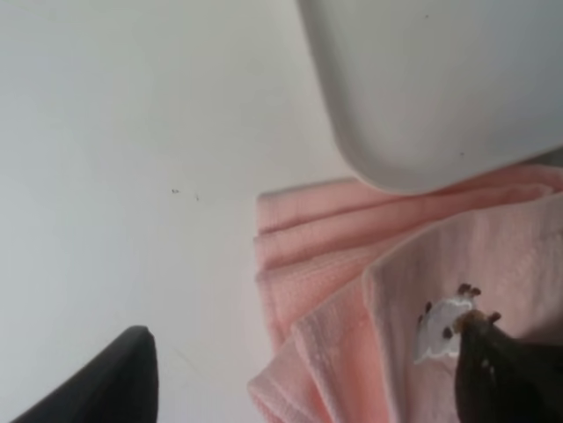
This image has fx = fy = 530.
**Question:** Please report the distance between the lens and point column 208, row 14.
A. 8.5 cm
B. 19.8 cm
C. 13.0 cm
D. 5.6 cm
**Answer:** B.

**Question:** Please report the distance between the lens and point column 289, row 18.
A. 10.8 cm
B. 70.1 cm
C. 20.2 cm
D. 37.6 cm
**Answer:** C.

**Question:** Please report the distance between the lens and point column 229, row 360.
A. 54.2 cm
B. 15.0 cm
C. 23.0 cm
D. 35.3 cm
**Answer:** C.

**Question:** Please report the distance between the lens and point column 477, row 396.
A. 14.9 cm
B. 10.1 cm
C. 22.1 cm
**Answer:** B.

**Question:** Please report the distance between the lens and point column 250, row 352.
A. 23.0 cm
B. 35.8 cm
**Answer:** A.

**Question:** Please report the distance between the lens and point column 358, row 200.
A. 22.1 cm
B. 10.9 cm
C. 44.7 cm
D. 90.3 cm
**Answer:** A.

